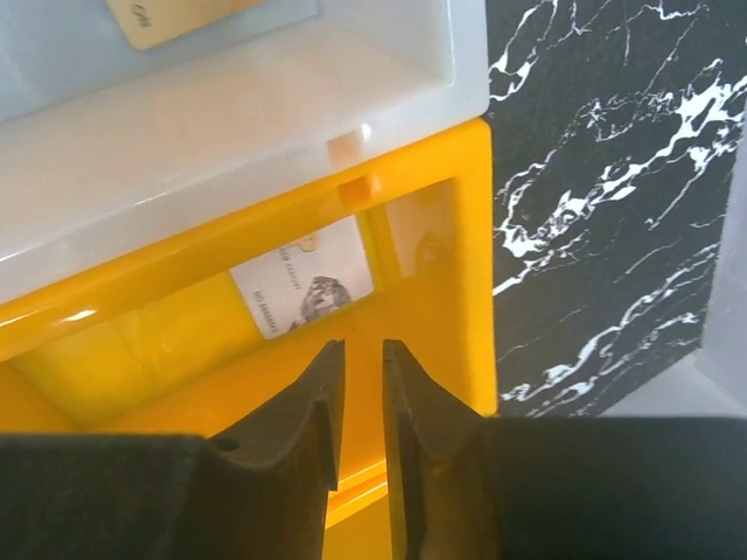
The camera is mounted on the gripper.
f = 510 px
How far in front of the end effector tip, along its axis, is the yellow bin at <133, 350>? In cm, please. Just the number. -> 2.8
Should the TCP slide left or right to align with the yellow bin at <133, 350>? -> left
